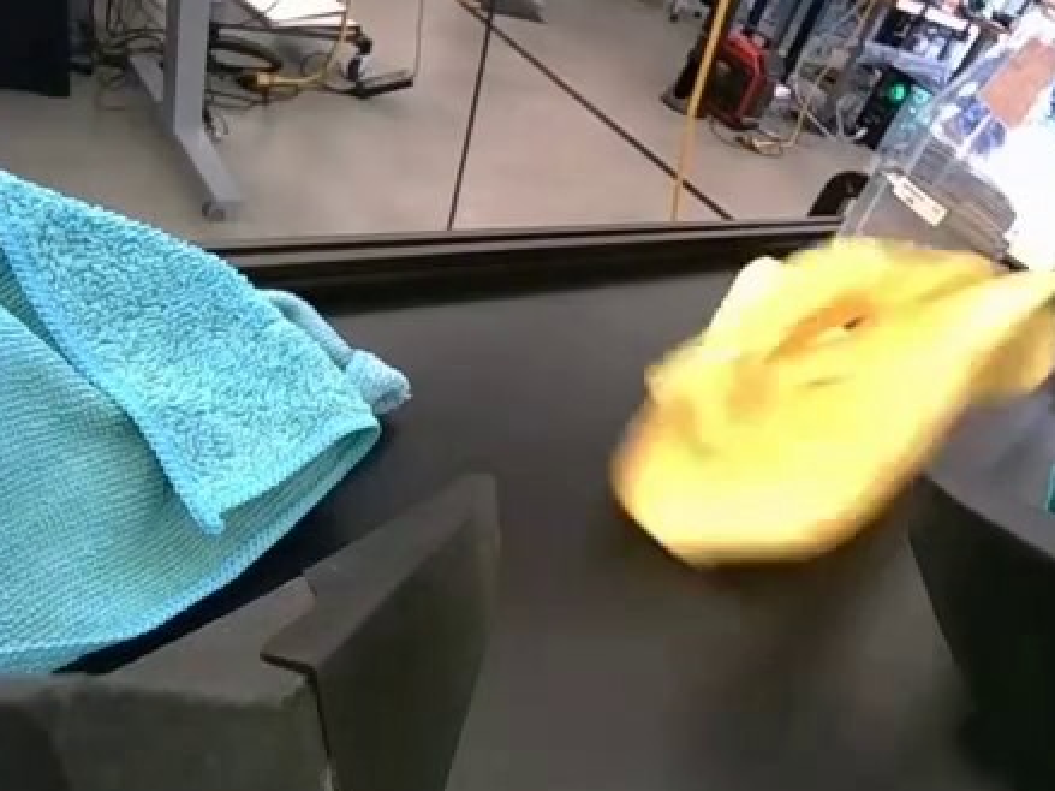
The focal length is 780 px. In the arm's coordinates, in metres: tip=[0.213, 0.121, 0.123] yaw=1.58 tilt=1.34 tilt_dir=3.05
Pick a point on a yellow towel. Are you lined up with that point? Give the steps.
Yellow towel: at (873, 335)
Where the gripper would land, going straight down: below the image
Gap right in the image ≈ 0.110 m
Gap up in the image ≈ 0.187 m
Image right, in the arm's axes = (cos(yaw), sin(yaw)) = (cos(1.58), sin(1.58)) = (-0.009, 1.000)
Image up, in the arm's axes = (-sin(yaw), cos(yaw)) = (-1.000, -0.009)
Move = gap right × image right + gap up × image up = 0.110 × (-0.009, 1.000) + 0.187 × (-1.000, -0.009) = (-0.188, 0.108) m
New position = tip + move = (0.213, 0.121) + (-0.188, 0.108) = (0.025, 0.229) m
Length of the move = √((-0.188)² + 0.108²) = 0.217 m
Lined up (within 0.02 m)? 0.217 ≥ 0.02, so no
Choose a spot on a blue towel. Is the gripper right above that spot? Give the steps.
Blue towel: at (121, 407)
Where the gripper would land, going straight down: below the image
Gap right in the image ≈ -0.116 m
Gap up in the image ≈ 0.083 m
Image right, in the arm's axes = (cos(yaw), sin(yaw)) = (cos(1.58), sin(1.58)) = (-0.009, 1.000)
Image up, in the arm's axes = (-sin(yaw), cos(yaw)) = (-1.000, -0.009)
Move = gap right × image right + gap up × image up = -0.116 × (-0.009, 1.000) + 0.083 × (-1.000, -0.009) = (-0.082, -0.117) m
New position = tip + move = (0.213, 0.121) + (-0.082, -0.117) = (0.131, 0.004) m
Length of the move = √((-0.082)² + (-0.117)²) = 0.143 m
Lined up (within 0.02 m)? 0.143 ≥ 0.02, so no
